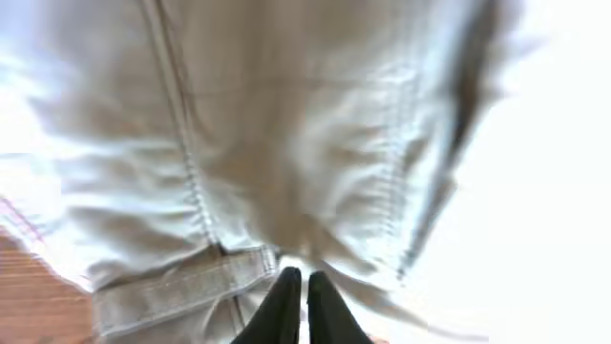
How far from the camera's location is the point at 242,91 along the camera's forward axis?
99 millimetres

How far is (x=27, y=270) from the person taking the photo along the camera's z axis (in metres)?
0.154

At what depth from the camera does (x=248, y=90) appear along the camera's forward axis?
0.099 metres

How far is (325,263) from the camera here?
13.5 cm

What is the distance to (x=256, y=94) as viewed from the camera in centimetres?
10.0

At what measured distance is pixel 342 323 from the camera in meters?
0.061

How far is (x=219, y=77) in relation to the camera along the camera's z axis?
0.317 feet

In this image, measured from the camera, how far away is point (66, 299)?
6.65 inches
